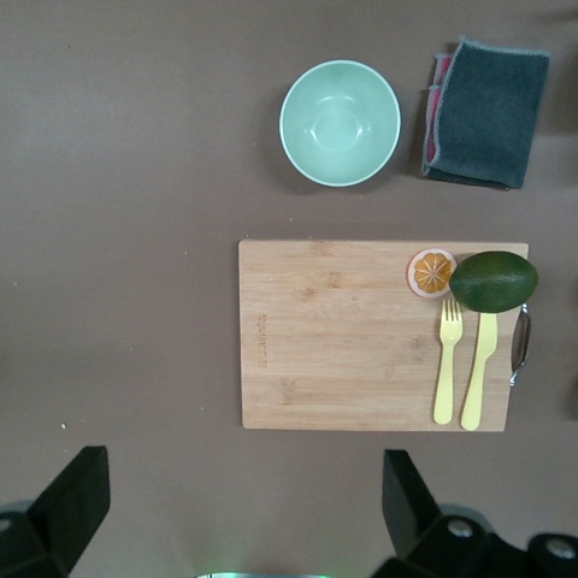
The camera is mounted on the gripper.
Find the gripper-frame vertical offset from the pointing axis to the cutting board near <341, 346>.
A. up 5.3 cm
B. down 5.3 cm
B
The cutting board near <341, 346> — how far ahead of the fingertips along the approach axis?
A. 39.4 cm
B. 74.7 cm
A
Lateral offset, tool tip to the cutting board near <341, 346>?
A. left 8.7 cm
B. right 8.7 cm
B
